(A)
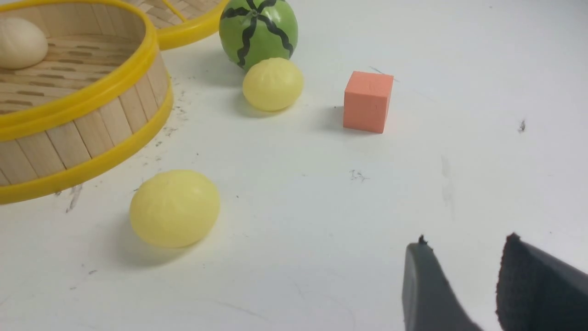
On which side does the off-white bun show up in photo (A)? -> left
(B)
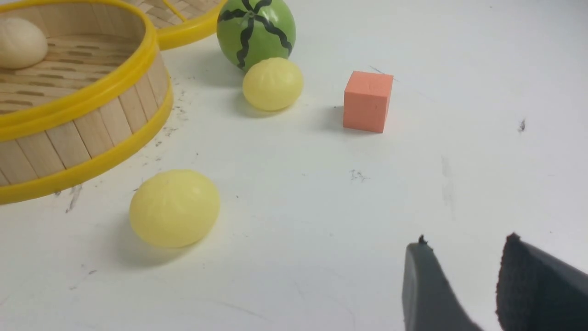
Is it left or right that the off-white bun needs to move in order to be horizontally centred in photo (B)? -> right
